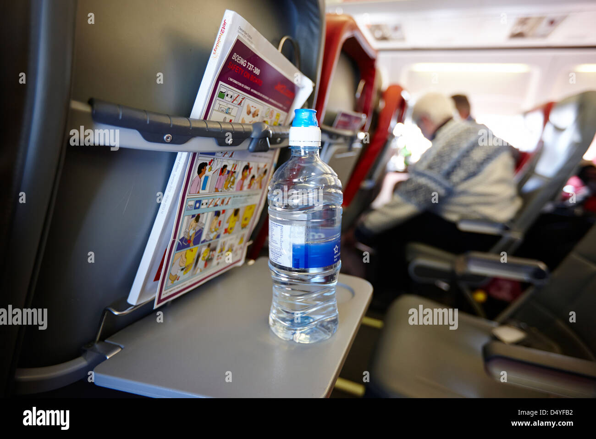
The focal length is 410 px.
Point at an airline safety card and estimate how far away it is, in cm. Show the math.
Pixel: (228, 173)
Edges: (188, 290), (262, 37)
Span in pixels = √((262 − 188)² + (290 − 37)²) = 264 px
Real span ≈ 27.9 cm
Depth = focal length × real span / span in pixels = 410 × 27.9 / 264 = 43.3 cm
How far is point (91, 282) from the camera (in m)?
0.38
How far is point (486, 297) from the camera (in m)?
1.45
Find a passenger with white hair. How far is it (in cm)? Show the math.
Pixel: (445, 188)
Edges: (379, 273), (488, 130)
Span in pixels = √((488 − 379)² + (273 − 130)²) = 180 px
Real span ≈ 56.6 cm
Depth = focal length × real span / span in pixels = 410 × 56.6 / 180 = 128.9 cm
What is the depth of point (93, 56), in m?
0.32
